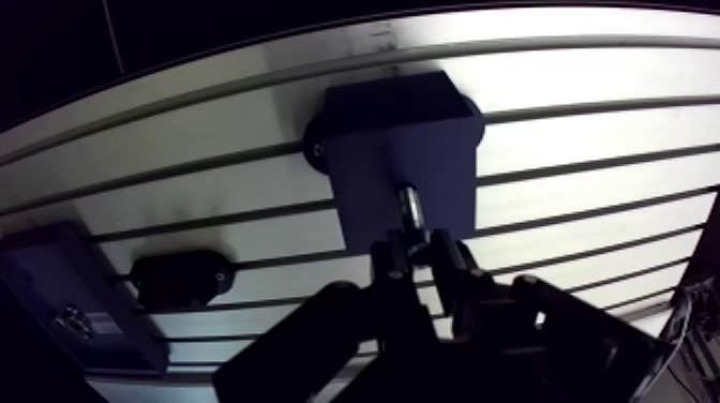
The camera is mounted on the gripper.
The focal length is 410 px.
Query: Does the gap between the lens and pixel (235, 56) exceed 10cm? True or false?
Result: True
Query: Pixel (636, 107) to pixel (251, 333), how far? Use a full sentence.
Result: A string stretched from pixel (636, 107) to pixel (251, 333) would measure 41.0cm.
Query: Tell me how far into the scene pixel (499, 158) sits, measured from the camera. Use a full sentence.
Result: From the viewpoint of this photo, pixel (499, 158) is 27.8cm away.
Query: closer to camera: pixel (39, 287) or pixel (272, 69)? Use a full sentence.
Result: Looking at pixel (39, 287) and pixel (272, 69), the camera sits closer to pixel (272, 69).
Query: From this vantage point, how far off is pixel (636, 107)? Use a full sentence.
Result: The z-distance from the camera to pixel (636, 107) is 25.0cm.
